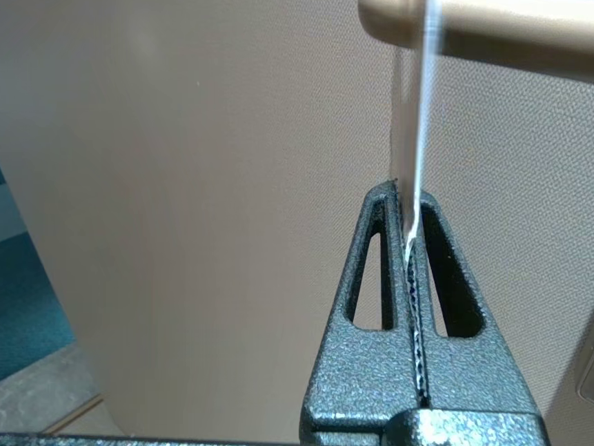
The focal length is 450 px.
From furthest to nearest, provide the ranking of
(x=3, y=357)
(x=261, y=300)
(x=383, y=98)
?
(x=3, y=357) > (x=261, y=300) > (x=383, y=98)

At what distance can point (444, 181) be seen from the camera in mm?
196

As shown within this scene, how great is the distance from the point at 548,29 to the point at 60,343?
4.798 feet

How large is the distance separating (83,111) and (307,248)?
0.982ft

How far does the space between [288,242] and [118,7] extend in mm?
205

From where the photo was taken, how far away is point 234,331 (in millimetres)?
431

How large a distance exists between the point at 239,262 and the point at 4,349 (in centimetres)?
124.8

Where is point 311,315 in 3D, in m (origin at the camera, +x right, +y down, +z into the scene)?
(0.011, 0.067, 0.325)

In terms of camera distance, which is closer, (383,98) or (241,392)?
(383,98)

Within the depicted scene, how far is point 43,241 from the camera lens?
833mm

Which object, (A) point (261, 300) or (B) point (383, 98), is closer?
(B) point (383, 98)

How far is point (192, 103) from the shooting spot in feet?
1.043

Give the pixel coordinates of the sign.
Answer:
[416, 110]

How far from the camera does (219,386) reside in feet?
1.699

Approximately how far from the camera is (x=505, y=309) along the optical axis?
20.0cm

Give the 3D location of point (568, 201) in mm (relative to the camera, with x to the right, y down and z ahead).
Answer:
(104, -8, 159)

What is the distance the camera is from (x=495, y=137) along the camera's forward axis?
17.0cm

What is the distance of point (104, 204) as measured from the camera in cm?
53.0
